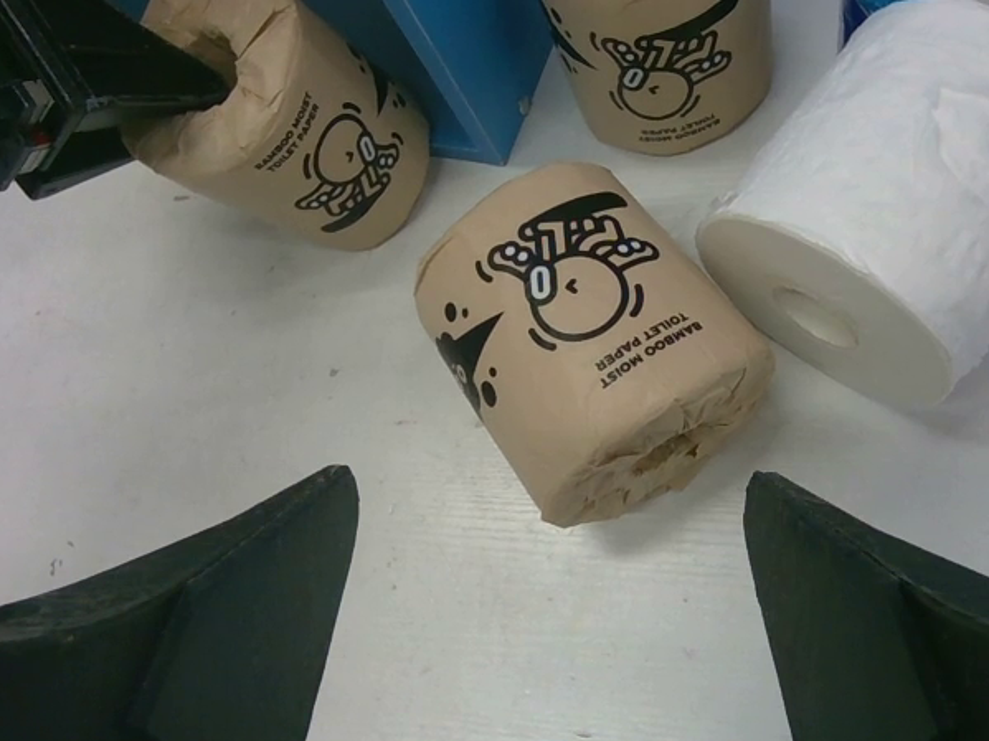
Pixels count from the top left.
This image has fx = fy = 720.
Relative position in the image: is the white roll at (885, 235) right or left of the printed tan roll at (610, 362)? Right
with the printed tan roll at (610, 362) as reference, is the white roll at (885, 235) up or down in the image Up
